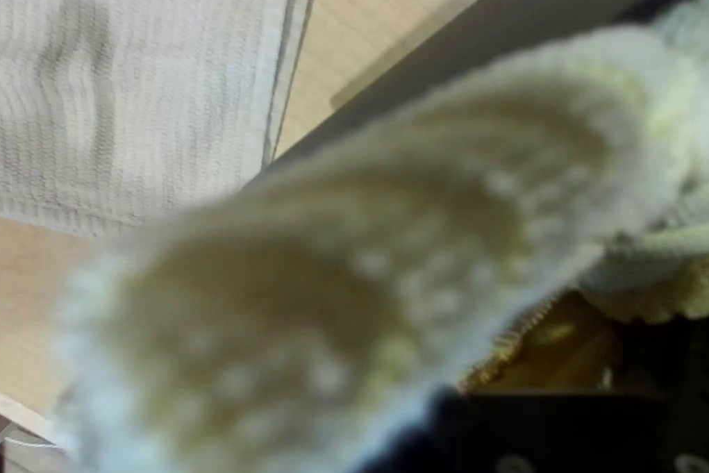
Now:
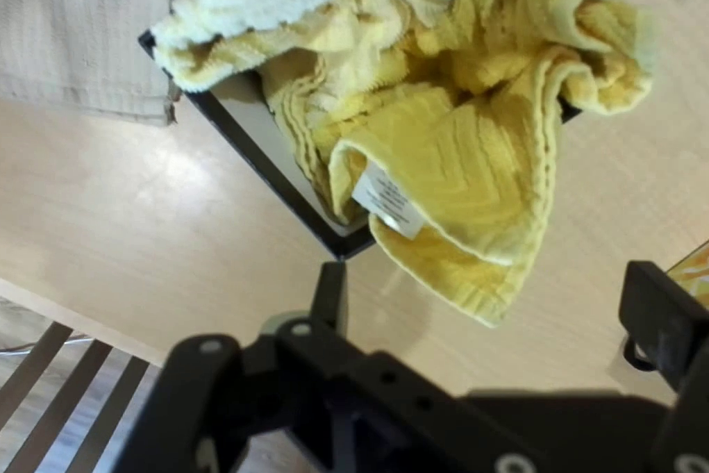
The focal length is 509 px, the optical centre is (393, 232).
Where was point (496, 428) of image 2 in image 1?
on the gripper
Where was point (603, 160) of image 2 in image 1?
out of view
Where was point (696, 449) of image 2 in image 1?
on the gripper
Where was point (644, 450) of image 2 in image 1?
on the gripper
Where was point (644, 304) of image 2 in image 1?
on the gripper
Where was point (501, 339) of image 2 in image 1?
out of view
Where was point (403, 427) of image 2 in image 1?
on the gripper
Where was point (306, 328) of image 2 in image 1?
on the gripper
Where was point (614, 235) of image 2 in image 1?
out of view
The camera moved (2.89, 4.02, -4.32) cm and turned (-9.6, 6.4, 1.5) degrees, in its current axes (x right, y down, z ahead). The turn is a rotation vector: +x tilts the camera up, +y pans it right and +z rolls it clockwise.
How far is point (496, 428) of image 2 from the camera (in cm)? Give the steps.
Same point in image 1: it moves with the camera, so can't triangulate
Depth by eye ≈ 7.6 cm
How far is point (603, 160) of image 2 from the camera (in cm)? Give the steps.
Same point in image 1: out of view, so can't triangulate
Depth by eye ≈ 33.6 cm
